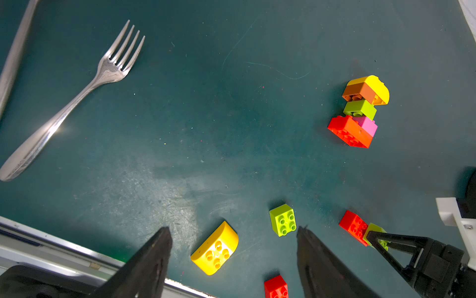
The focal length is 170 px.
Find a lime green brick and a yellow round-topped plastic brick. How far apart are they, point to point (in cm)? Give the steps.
Lime green brick: at (281, 214), depth ≈ 24.5 cm
Yellow round-topped plastic brick: at (217, 248), depth ≈ 21.6 cm
Difference across the image ≈ 9.7 cm
Depth difference = 24.5 - 21.6 = 2.9 cm
Total distance = sqrt(difference across the image^2 + depth difference^2) = sqrt(9.7^2 + 2.9^2) = 10.1 cm
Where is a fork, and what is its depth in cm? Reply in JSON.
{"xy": [113, 70], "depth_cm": 18.2}
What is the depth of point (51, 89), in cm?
17.0
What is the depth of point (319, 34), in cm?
25.9
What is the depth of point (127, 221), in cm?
20.1
